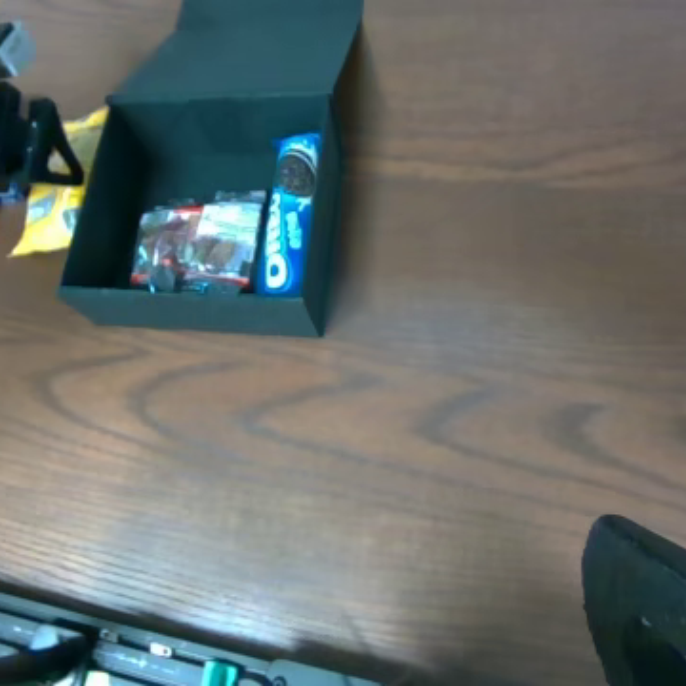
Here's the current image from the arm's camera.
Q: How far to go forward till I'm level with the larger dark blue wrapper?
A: 409 mm.
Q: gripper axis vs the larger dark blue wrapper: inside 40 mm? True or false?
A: False.
